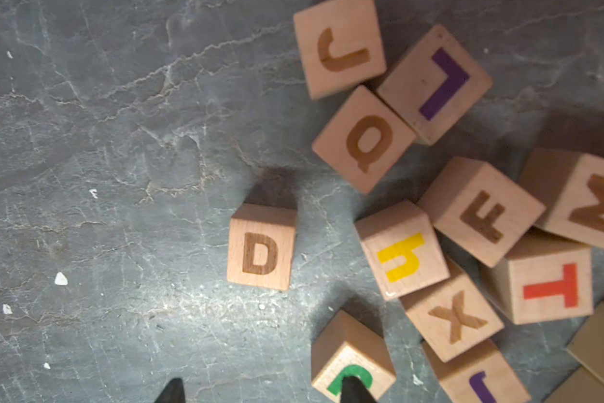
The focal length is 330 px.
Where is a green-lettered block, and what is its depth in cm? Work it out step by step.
Position in the image: (350, 359)
Edges: (327, 397), (375, 332)
Size in pixels = √((375 - 327)² + (397 - 332)²) = 81 px
Real size ≈ 3.9 cm
Depth = focal length × real size / size in pixels = 330 × 3.9 / 81 = 15.9 cm
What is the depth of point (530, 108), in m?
0.145
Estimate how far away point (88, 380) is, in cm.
21.7
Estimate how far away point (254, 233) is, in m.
0.146
